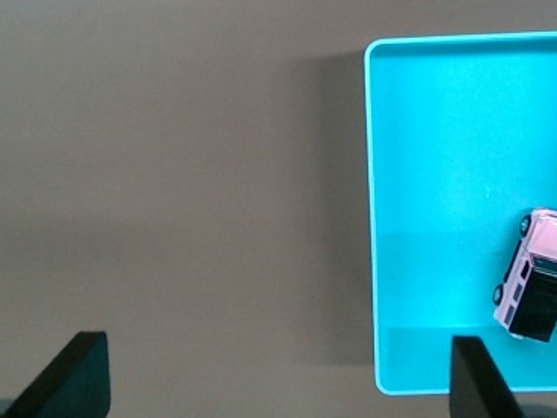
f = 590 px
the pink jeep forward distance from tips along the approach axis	37 centimeters
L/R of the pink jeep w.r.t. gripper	right
